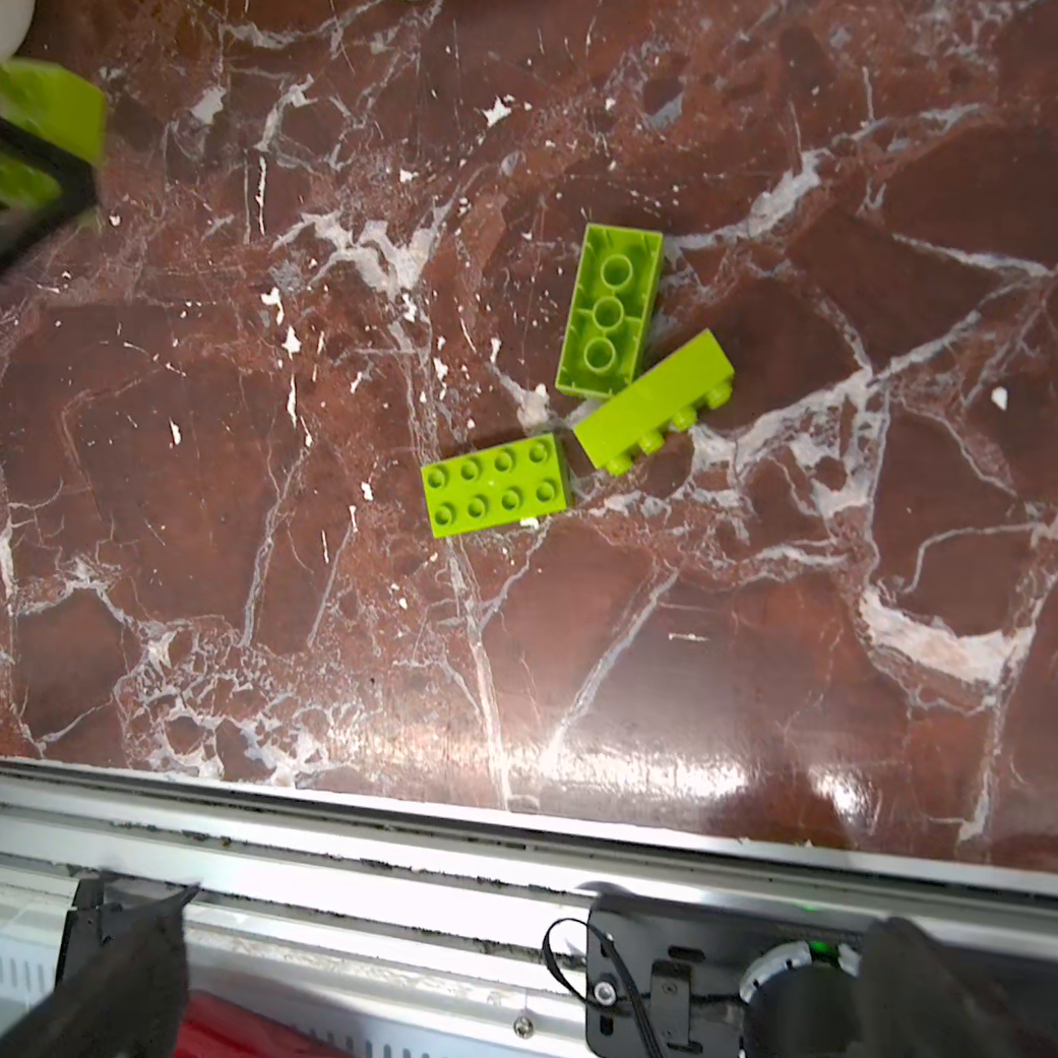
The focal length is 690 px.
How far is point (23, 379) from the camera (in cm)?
39.8
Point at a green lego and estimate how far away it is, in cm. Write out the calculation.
Location: (615, 293)
Opposite edges: (573, 305), (648, 320)
Span in pixels = sqrt((648 - 573)^2 + (320 - 305)^2) = 76 px
Real span ≈ 3.3 cm
Depth = focal length * real span / span in pixels = 690 * 3.3 / 76 = 30.0 cm
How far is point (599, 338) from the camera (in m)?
0.288
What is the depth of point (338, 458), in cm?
34.7
